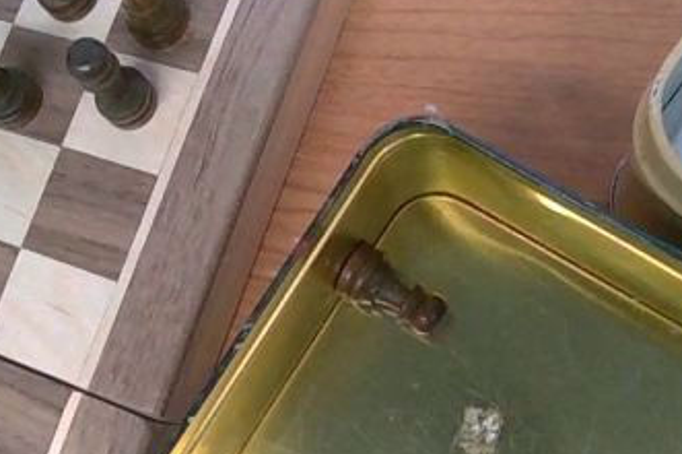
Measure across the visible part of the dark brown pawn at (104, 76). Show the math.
Actual size ≈ 2.7 cm
Endpoints: (72, 44), (146, 119)
Size in pixels = sqrt((146 - 72)^2 + (119 - 44)^2) = 105 px
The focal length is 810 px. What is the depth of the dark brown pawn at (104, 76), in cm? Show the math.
Distance = focal length * actual size / size in pixels = 810 * 2.7 / 105 = 20.8 cm
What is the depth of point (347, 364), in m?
0.213
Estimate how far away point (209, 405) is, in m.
0.175
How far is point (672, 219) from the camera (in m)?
0.178
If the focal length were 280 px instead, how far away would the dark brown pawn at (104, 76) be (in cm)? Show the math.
Distance = focal length * actual size / size in pixels = 280 * 2.7 / 105 = 7.2 cm
